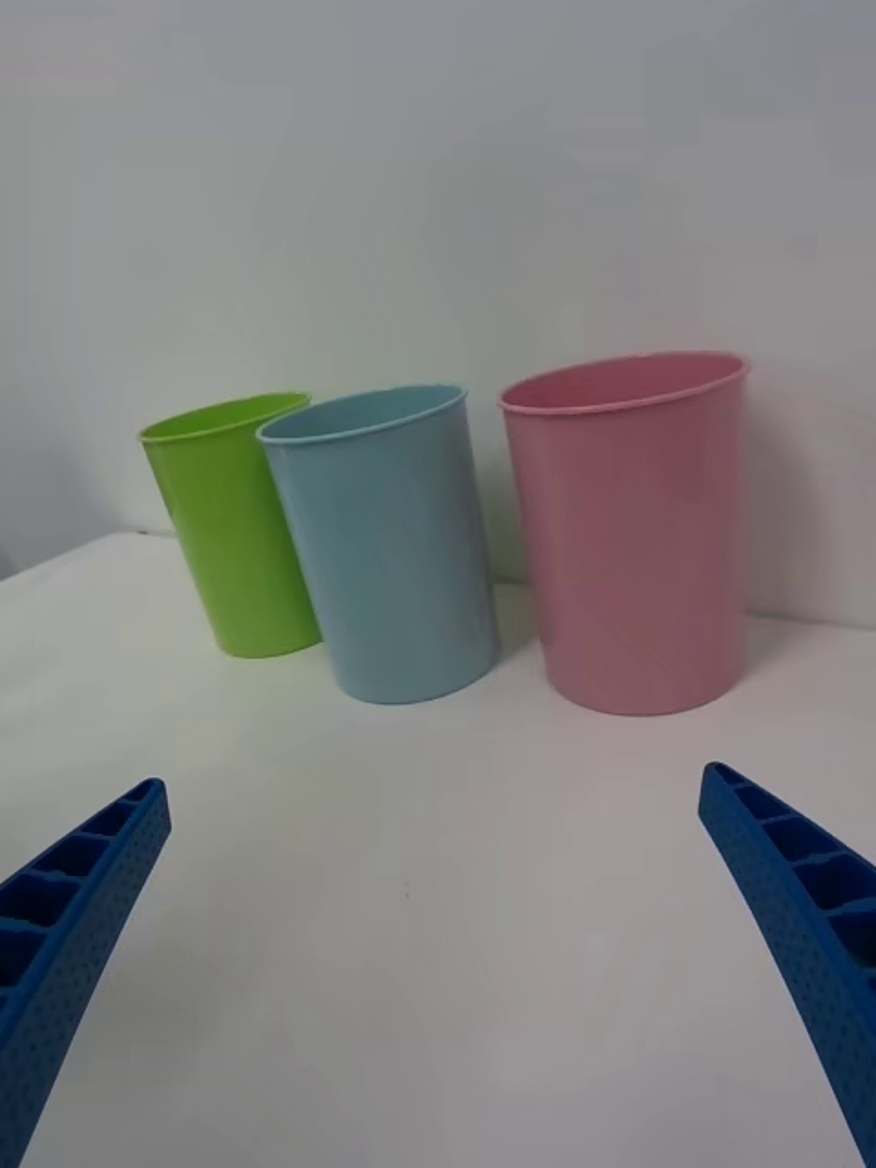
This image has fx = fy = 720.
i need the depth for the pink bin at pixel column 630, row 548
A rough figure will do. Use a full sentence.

The distance from the camera to the pink bin at pixel column 630, row 548 is 46 cm.

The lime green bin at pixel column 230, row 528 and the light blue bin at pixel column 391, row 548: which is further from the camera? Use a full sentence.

Comparing how far the lime green bin at pixel column 230, row 528 and the light blue bin at pixel column 391, row 548 are from the camera, the farther is the lime green bin.

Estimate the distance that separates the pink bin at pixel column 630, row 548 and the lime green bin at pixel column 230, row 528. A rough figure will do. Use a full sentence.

The distance from the pink bin at pixel column 630, row 548 to the lime green bin at pixel column 230, row 528 is 36 cm.

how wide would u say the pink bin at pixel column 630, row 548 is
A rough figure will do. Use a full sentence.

Measured across, the pink bin at pixel column 630, row 548 comes to 15 cm.

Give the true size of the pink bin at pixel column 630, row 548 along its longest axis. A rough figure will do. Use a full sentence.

At full length, the pink bin at pixel column 630, row 548 measures close to 27 cm.

